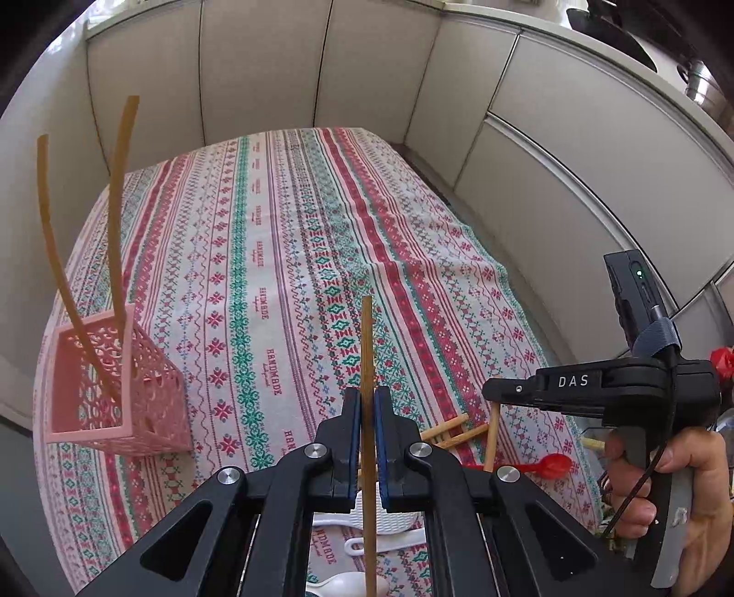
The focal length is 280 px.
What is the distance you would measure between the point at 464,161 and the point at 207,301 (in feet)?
2.900

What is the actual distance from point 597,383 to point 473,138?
0.886 meters

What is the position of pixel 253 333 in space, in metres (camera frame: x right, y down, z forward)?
(-0.104, 0.010, 0.239)

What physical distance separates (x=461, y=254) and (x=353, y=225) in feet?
0.471

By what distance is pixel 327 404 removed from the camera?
22.1 cm

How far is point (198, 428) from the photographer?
0.611 feet

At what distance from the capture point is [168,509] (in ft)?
0.471

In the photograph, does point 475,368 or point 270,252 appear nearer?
point 475,368

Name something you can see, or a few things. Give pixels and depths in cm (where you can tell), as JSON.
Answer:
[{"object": "wooden chopstick", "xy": [365, 348]}, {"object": "pink lattice holder", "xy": [115, 389]}, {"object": "red spoon", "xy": [547, 464], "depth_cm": 21.4}]

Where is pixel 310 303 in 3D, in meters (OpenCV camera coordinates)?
(-0.055, -0.018, 0.261)

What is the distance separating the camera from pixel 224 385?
8.26 inches

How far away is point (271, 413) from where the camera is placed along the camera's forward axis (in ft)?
0.680

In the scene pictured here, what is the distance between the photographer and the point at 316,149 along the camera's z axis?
435mm

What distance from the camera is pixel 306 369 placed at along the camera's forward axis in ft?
0.762

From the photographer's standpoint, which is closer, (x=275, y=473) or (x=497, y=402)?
(x=275, y=473)

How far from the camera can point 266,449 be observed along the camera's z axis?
0.631 ft

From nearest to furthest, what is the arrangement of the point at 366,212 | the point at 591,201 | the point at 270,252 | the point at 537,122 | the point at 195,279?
the point at 195,279
the point at 270,252
the point at 366,212
the point at 591,201
the point at 537,122

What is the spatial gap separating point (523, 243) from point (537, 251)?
5.7 cm
